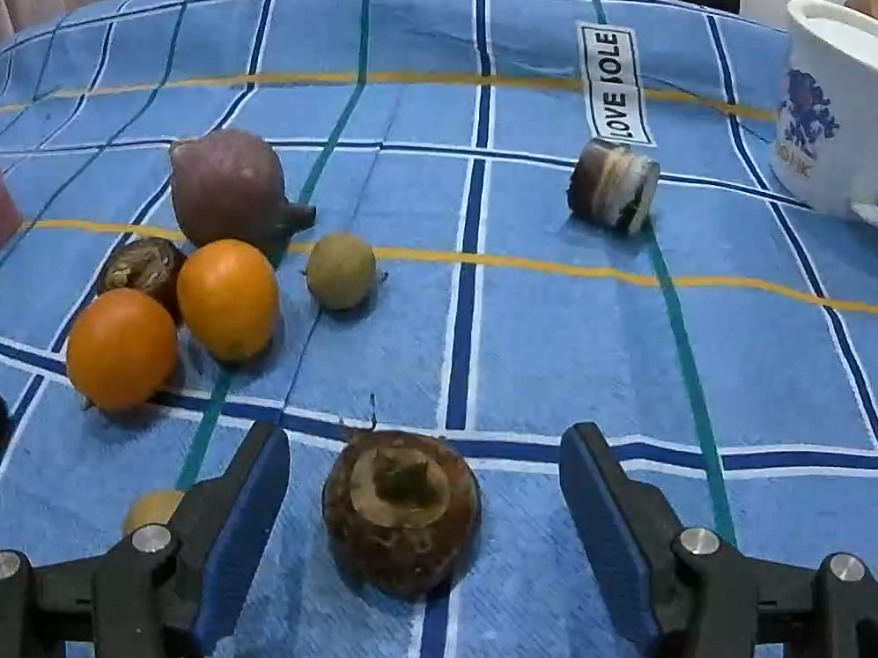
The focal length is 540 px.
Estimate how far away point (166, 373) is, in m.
0.157
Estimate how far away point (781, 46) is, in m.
0.279
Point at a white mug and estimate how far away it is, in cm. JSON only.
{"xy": [862, 92], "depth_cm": 17.4}
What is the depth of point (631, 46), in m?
0.291
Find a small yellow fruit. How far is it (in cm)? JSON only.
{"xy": [338, 270], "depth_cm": 17.8}
